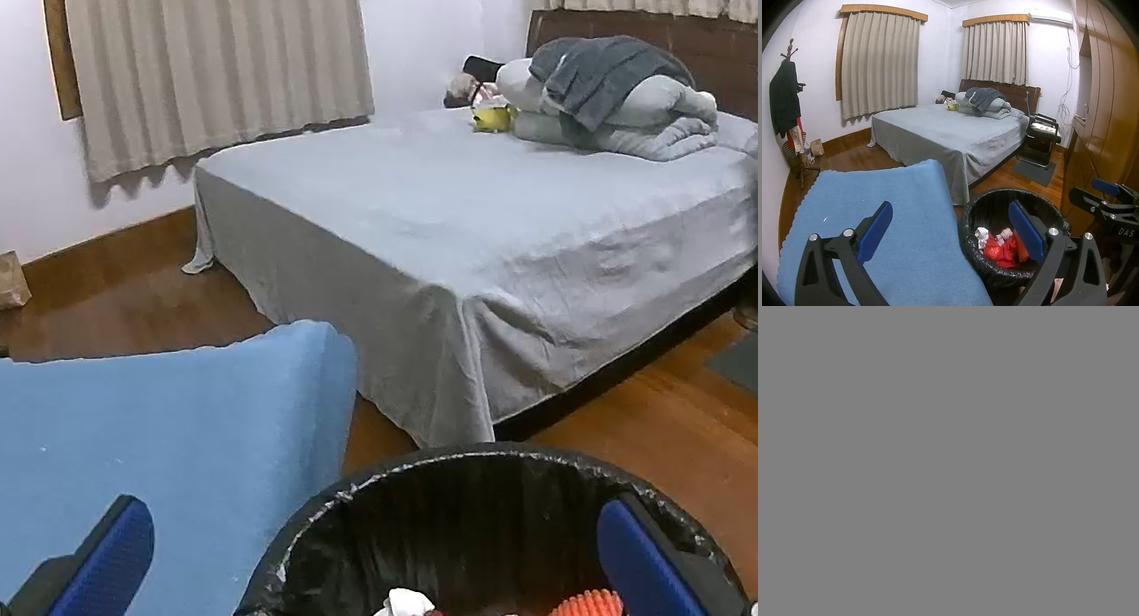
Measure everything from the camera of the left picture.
From the camera, how far is the surface at (330,189) in centimetres? Round it. Format: JSON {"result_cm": 144}
is the surface at (411,334) more distant from the lens than the surface at (6,280)
Format: JSON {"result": false}
what is distance of the surface at (314,203) to the camera
Give it in centimetres. Round it. Format: JSON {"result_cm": 141}
Relative to the camera, is the grey sheet at (480,232) farther off than the surface at (44,241)? Format: JSON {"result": false}
Depth comparison between the surface at (591,15) and the surface at (518,393): which is farther? Format: JSON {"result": "surface at (591,15)"}
Say how far the surface at (6,280) is from the grey sheet at (480,232). Give it in centimetres. Round it. Format: JSON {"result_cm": 225}
